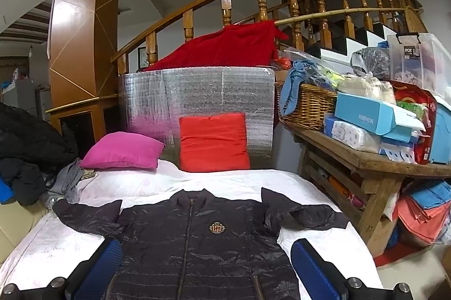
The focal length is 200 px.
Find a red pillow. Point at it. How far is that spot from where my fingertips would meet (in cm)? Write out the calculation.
Where the fingertips would meet: pixel (206, 234), depth ≈ 12.9 cm
Red pillow: pixel (214, 141), depth ≈ 114.5 cm
Forward = object depth - fingertip depth = 114.5 - 12.9 = 101.6 cm
Right of the fingertips ≈ 5.4 cm
Down from the fingertips ≈ -24.6 cm
Total distance = sqrt(forward^2 + right^2 + down^2) = sqrt(101.6^2 + 5.4^2 + (-24.6)^2) = 104.7 cm
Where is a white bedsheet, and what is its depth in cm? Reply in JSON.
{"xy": [45, 253], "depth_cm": 49.8}
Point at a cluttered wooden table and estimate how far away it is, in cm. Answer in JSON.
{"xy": [376, 163], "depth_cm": 49.0}
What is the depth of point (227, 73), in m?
1.100
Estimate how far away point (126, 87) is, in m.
1.141
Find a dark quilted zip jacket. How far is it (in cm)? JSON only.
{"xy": [194, 270], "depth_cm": 45.3}
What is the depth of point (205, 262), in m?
0.477
